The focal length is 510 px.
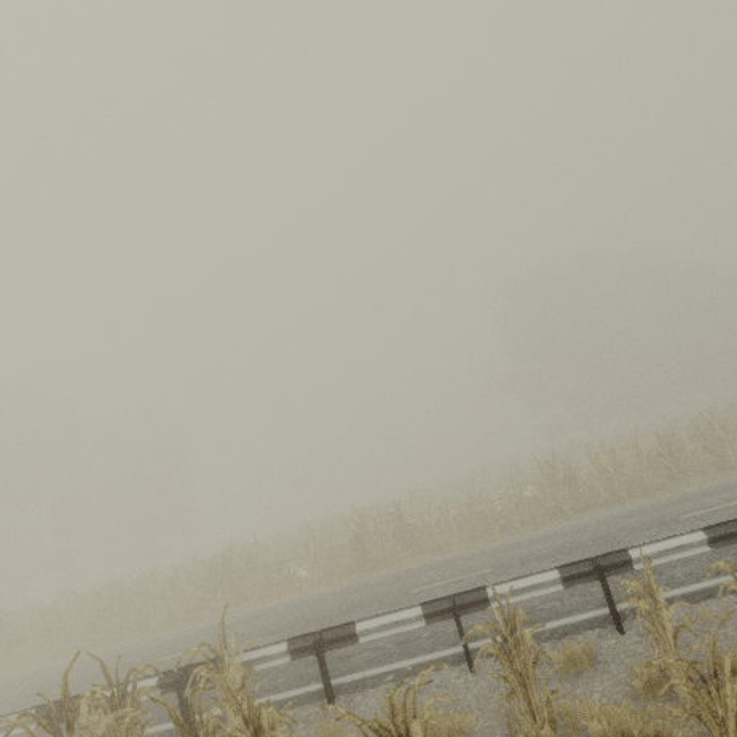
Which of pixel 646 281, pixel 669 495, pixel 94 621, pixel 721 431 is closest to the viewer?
pixel 669 495

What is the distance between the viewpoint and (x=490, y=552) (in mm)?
12605

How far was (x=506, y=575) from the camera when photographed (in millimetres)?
9929

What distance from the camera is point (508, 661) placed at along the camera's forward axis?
4.66m

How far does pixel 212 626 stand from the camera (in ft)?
45.3

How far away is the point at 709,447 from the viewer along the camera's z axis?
657 inches

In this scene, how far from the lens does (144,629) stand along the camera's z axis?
17463mm

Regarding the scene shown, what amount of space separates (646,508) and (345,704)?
9.27 metres

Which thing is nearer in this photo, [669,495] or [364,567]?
[669,495]

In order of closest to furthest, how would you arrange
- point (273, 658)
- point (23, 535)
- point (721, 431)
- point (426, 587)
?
1. point (273, 658)
2. point (426, 587)
3. point (721, 431)
4. point (23, 535)

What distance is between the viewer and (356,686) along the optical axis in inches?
282

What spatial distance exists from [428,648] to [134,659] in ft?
27.7

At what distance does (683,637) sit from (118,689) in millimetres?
6565

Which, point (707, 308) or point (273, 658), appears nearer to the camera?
point (273, 658)

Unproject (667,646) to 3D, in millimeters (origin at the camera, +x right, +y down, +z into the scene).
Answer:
(2837, 2641, 4682)

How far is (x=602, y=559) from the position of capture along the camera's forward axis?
691 centimetres

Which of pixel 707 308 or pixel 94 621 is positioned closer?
pixel 94 621
